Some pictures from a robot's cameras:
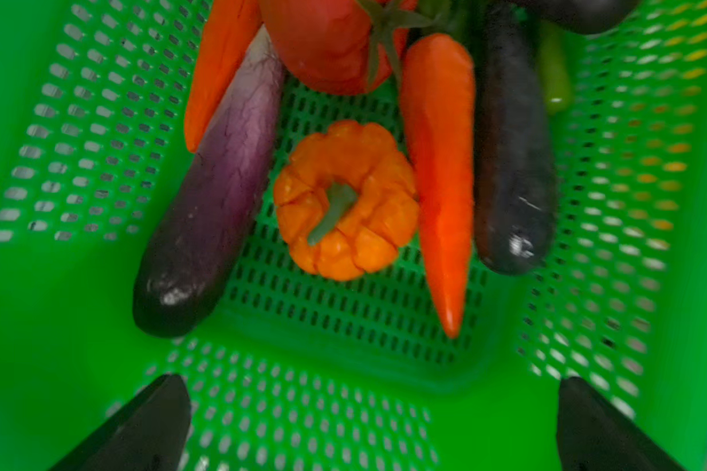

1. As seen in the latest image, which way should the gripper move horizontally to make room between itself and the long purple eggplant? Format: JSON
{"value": "right"}
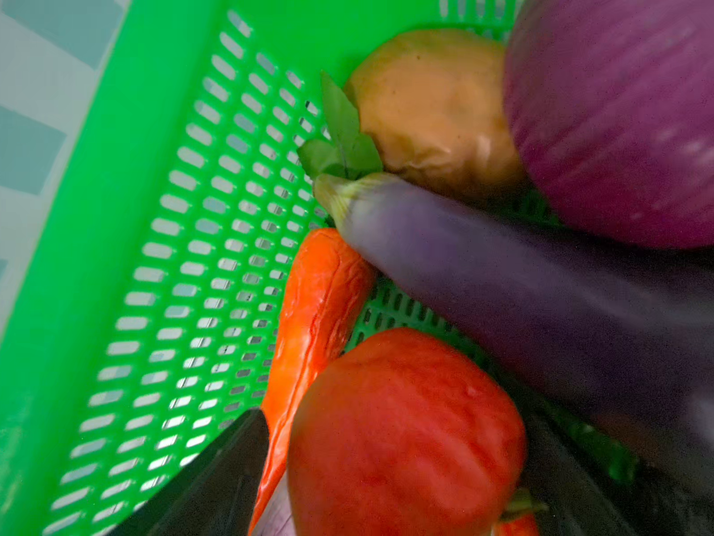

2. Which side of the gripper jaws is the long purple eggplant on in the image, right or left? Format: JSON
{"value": "right"}
